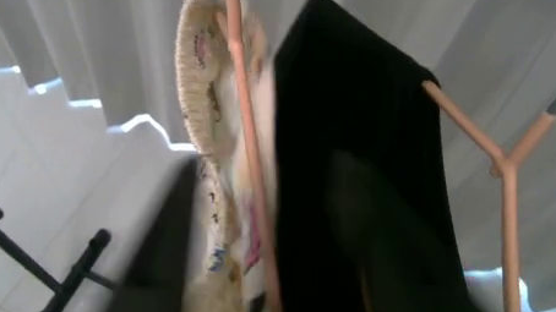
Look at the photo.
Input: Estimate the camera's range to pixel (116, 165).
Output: 1.27 m
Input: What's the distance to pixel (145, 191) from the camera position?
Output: 1.24 m
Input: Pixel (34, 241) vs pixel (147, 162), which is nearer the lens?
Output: pixel (34, 241)
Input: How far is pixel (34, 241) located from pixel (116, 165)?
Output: 0.34 m
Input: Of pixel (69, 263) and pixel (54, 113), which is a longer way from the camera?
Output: pixel (54, 113)
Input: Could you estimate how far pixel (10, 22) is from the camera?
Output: 1.20 m
